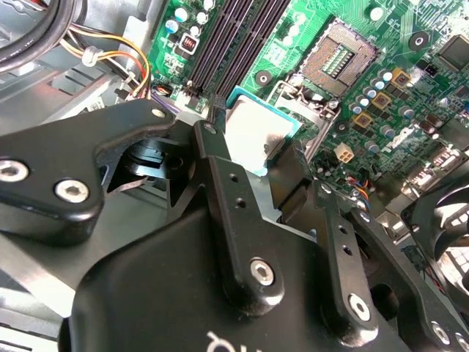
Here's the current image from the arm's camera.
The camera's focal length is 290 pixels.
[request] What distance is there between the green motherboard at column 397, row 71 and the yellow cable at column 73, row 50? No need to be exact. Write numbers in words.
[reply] twenty-two centimetres
